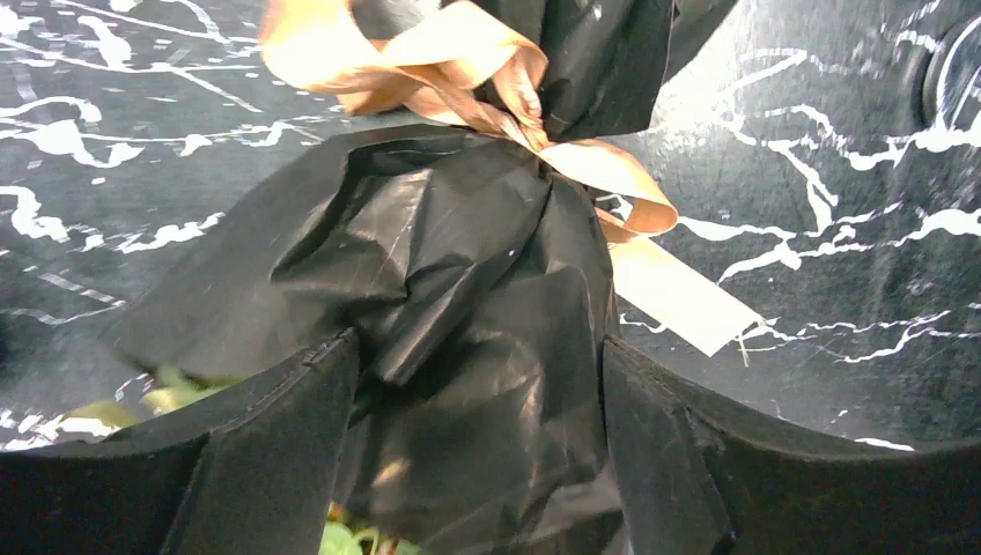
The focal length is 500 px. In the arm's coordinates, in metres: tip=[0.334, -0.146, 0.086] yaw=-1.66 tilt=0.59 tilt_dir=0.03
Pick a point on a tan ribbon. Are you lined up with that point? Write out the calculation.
Tan ribbon: pixel (420, 69)
Spot straight below the gripper: (473, 341)
Offset right in the picture ~ -0.012 m
Offset up in the picture ~ 0.074 m
Picture right, in the arm's axes = (cos(yaw), sin(yaw)) = (cos(-1.66), sin(-1.66)) = (-0.089, -0.996)
Picture up, in the arm's axes = (-sin(yaw), cos(yaw)) = (0.996, -0.089)
Move = offset right * picture right + offset up * picture up = -0.012 * (-0.089, -0.996) + 0.074 * (0.996, -0.089) = (0.075, 0.005) m
Target = tip + move = (0.334, -0.146) + (0.075, 0.005) = (0.409, -0.141) m
Distance to move = sqrt(0.075**2 + 0.005**2) = 0.075 m
Lined up (within 0.02 m)? 0.075 >= 0.02, so no
